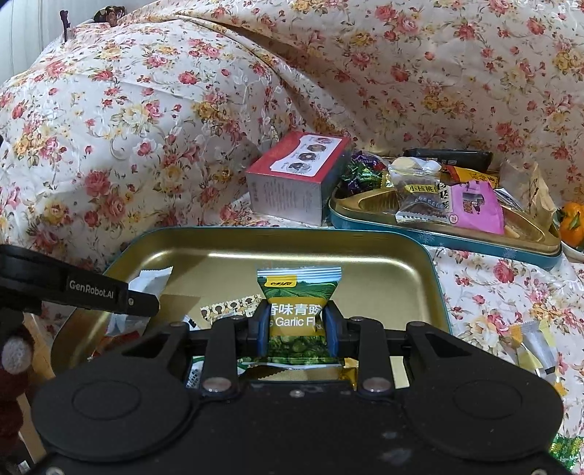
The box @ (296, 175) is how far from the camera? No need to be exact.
roughly 30 cm
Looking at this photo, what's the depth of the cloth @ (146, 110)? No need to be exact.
roughly 24 cm
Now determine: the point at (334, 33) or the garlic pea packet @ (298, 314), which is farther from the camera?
the point at (334, 33)
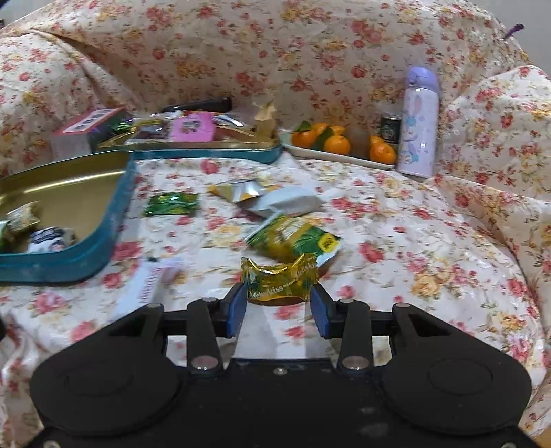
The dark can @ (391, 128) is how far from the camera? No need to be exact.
roughly 41 cm
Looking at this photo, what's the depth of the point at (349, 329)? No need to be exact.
roughly 7 cm
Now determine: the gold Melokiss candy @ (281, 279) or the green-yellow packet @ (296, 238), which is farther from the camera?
the green-yellow packet
